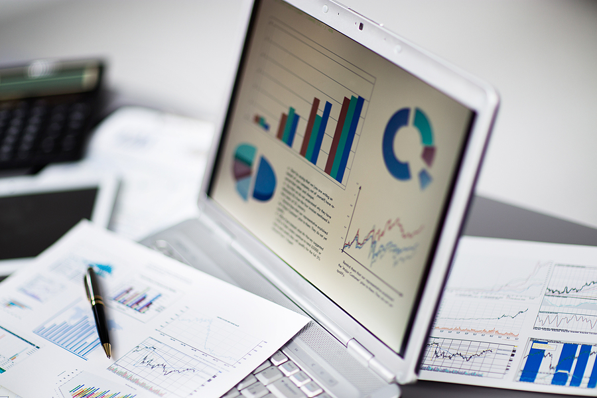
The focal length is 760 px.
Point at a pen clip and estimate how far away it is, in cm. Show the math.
Position in the image: (89, 285)
Edges: (87, 268), (91, 304)
Apparent span = √((91 − 87)² + (304 − 268)²) = 36 px
Actual span ≈ 4.0 cm
Depth = focal length × actual span ÷ apparent span = 760 × 4.0 ÷ 36 = 84.4 cm
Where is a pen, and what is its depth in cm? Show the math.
Position in the image: (97, 308)
Edges: (87, 268), (109, 357)
Apparent span = √((109 − 87)² + (357 − 268)²) = 92 px
Actual span ≈ 9.6 cm
Depth = focal length × actual span ÷ apparent span = 760 × 9.6 ÷ 92 = 79.3 cm
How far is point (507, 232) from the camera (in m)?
0.995
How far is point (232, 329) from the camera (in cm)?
77.8
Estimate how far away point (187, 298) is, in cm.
81.8
